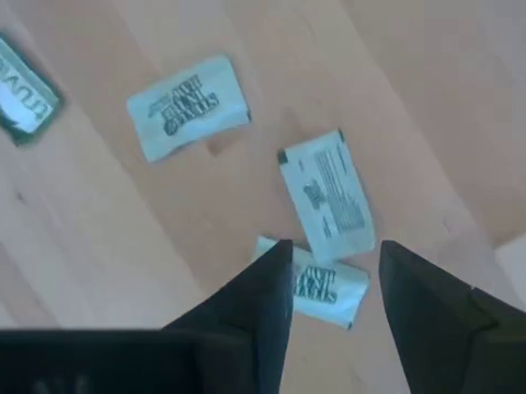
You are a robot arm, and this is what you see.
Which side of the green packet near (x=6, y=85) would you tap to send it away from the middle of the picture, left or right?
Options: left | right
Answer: right
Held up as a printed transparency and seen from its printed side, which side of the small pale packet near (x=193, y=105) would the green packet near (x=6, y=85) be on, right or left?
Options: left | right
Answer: left
